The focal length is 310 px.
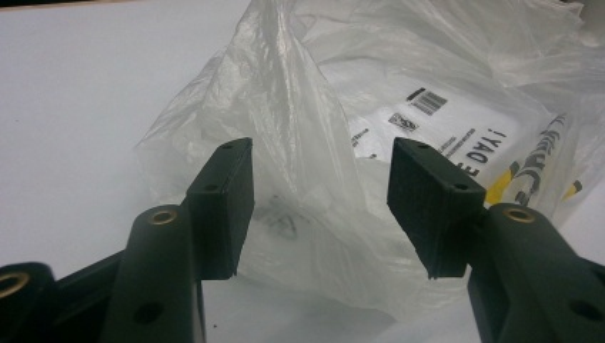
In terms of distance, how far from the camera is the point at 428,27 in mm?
288

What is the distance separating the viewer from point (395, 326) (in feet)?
0.479

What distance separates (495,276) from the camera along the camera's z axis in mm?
64

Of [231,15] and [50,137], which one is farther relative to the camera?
[231,15]

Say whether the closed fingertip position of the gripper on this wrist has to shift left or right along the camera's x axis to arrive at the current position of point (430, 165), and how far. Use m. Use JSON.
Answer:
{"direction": "right", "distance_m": 0.031}

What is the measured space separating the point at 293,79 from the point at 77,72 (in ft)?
0.705

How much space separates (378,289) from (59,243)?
6.03 inches

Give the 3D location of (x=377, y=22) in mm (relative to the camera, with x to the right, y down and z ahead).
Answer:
(70, -140, 288)

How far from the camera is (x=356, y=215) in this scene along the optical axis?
0.408ft

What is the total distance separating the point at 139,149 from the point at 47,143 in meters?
0.081

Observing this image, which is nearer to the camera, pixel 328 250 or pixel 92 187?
pixel 328 250

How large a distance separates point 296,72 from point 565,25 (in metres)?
0.270

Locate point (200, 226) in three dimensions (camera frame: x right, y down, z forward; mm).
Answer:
(-25, 14, 77)

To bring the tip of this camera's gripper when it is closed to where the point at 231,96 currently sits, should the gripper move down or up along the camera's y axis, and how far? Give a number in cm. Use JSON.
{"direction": "up", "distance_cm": 2.7}

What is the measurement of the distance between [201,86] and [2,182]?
12.1cm

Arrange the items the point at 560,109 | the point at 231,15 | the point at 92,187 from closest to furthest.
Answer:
the point at 92,187 → the point at 560,109 → the point at 231,15

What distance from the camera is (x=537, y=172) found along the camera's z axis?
0.512 ft

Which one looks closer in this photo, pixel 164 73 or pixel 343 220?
pixel 343 220

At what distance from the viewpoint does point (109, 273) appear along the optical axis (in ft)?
0.221

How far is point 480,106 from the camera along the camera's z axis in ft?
0.935

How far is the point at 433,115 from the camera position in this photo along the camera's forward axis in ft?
0.875

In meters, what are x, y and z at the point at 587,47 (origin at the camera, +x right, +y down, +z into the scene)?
(0.240, -0.104, 0.259)

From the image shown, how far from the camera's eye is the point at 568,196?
20.9cm

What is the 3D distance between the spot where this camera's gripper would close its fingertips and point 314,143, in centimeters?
2.6

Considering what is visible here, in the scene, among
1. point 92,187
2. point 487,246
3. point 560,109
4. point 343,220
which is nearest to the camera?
point 487,246

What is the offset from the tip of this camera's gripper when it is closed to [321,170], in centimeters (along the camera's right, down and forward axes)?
(0.3, 0.4, 2.3)

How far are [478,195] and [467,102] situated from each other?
0.820 ft
